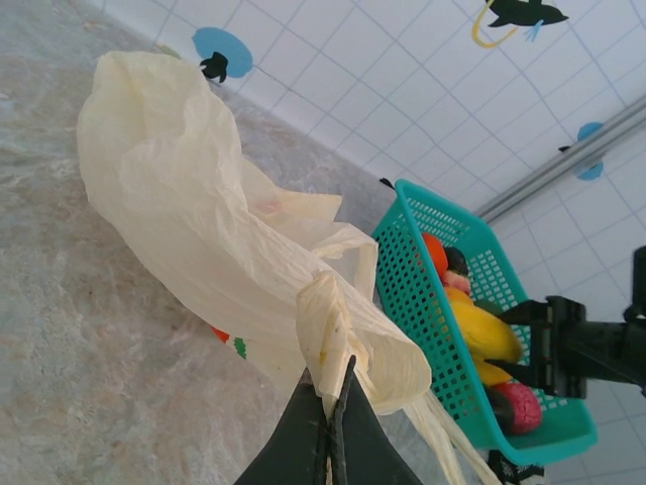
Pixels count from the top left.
Of the two, the surface at (543, 401) and the surface at (585, 129), which one is farther back?
=> From the camera's viewpoint, the farther of the surface at (543, 401) and the surface at (585, 129) is the surface at (585, 129).
How far into the scene is the surface at (366, 53), counting from the camera? A rough figure will do.
=> The estimated depth of the surface at (366, 53) from the camera is 60 centimeters.
Depth of the surface at (611, 369) from the viewer? A rough figure will do.
=> The surface at (611, 369) has a depth from the camera of 36 centimeters.
Find the distance between the surface at (602, 312) and the camera. A rough figure will do.
=> The surface at (602, 312) is at a depth of 66 centimeters.
